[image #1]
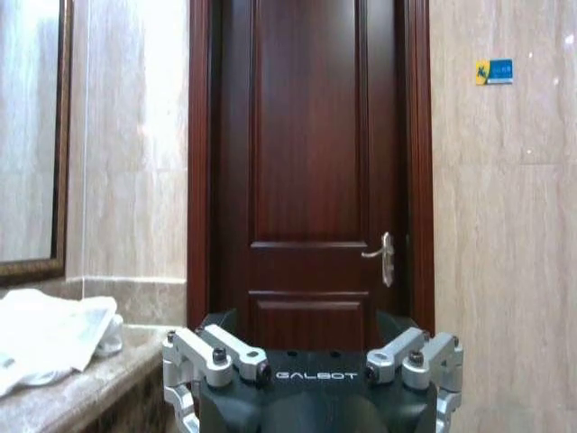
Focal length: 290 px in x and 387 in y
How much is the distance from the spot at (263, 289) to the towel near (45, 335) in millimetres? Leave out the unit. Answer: 630
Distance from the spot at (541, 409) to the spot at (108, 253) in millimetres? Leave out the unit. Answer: 1486
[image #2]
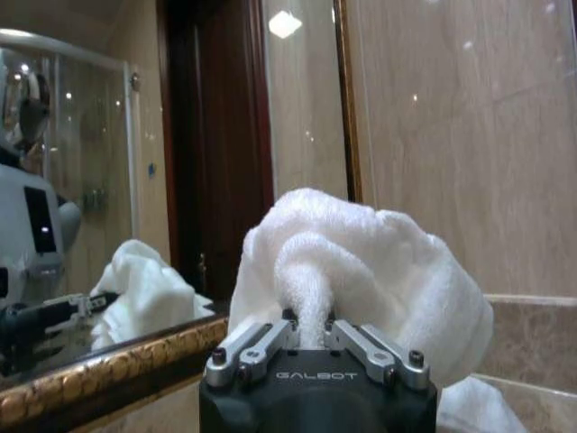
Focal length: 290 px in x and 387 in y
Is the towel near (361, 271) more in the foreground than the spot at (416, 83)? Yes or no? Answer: Yes.
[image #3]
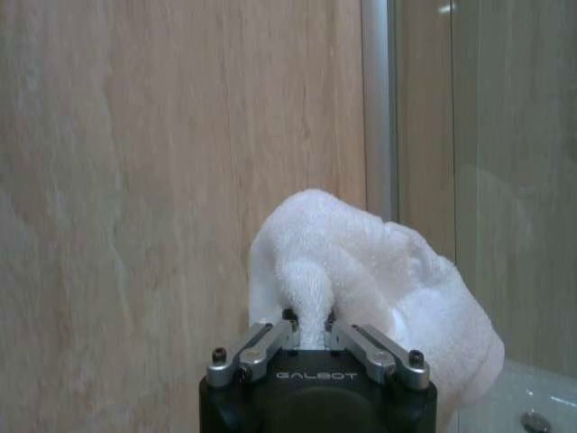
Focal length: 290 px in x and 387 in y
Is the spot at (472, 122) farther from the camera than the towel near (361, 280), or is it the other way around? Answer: spot at (472, 122)
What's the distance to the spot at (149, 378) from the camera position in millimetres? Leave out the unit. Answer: 236
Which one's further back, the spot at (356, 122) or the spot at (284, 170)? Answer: spot at (356, 122)
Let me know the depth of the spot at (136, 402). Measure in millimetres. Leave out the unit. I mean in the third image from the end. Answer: 761
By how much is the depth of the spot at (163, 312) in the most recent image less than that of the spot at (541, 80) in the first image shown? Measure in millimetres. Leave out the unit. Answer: 718
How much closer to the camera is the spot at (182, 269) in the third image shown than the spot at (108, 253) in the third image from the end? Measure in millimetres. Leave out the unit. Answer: 794
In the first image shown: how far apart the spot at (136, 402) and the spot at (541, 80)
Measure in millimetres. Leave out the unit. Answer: 1425
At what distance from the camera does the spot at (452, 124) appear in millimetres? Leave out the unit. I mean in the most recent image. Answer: 407
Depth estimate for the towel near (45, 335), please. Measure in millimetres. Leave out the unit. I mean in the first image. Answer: 659
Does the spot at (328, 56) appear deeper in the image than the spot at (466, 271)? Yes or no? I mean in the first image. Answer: Yes.
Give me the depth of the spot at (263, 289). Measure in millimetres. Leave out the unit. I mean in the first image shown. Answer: 1101
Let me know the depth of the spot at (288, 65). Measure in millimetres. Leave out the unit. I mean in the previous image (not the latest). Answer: 1002
